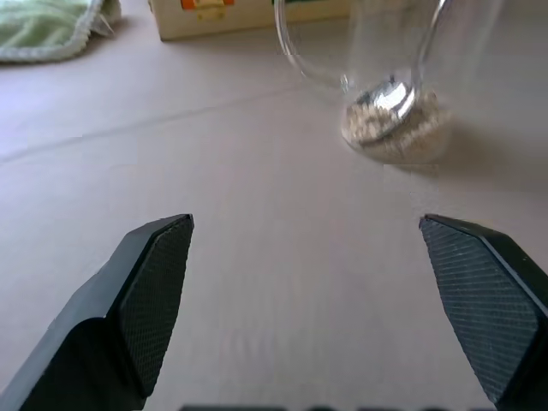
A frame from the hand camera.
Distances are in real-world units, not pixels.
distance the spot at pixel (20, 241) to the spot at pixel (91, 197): 4 cm.
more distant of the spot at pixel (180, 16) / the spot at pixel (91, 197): The spot at pixel (180, 16).
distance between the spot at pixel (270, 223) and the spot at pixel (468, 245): 10 cm.
